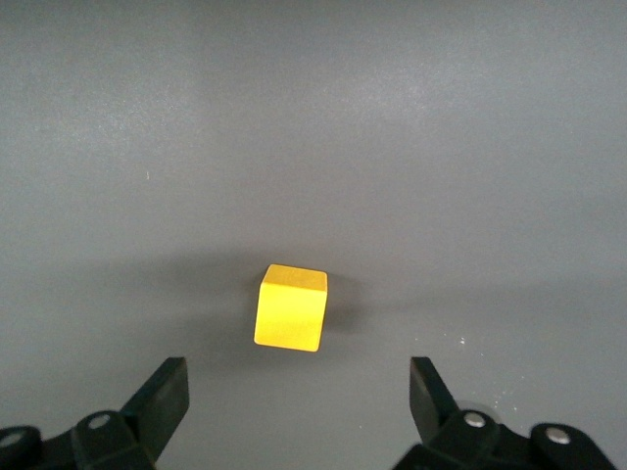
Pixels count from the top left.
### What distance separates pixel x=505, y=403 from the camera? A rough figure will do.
35 centimetres

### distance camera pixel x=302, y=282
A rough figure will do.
29 centimetres

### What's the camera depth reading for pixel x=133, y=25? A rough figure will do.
29 centimetres

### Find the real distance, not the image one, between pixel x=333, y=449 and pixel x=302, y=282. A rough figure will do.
19 centimetres

